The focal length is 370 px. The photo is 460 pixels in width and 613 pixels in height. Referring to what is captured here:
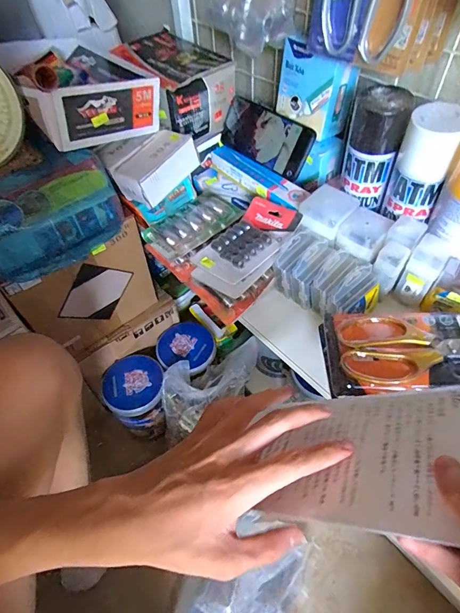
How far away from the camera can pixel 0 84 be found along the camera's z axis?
414mm

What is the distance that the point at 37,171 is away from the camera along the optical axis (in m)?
0.460

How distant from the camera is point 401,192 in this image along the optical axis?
44.2 cm

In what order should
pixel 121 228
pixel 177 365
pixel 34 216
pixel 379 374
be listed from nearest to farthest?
pixel 379 374
pixel 34 216
pixel 121 228
pixel 177 365

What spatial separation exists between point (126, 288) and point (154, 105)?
28.8 cm

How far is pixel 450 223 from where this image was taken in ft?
1.353

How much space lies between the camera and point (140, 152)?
1.740 feet

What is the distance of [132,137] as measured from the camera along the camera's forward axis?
0.531 metres

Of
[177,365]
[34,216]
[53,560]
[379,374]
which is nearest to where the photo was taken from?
[53,560]

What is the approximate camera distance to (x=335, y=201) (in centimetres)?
48.9

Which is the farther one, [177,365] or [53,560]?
[177,365]

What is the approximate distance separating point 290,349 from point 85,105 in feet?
1.319

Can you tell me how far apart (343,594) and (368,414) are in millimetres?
490

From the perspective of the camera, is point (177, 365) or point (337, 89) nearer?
point (337, 89)

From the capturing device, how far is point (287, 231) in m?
0.496

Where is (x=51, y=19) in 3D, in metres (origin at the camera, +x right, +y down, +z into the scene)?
(-0.289, -0.466, 0.594)

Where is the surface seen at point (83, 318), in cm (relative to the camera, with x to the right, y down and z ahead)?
(-24.2, 2.0, 60.4)

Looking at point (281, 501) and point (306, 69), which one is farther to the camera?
point (306, 69)

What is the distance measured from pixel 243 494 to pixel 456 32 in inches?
20.18

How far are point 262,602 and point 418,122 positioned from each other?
709mm

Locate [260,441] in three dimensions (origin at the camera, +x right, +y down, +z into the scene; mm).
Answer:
(23, 99, 269)

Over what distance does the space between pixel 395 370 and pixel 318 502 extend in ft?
0.574

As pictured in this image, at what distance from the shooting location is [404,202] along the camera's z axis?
44.6 cm
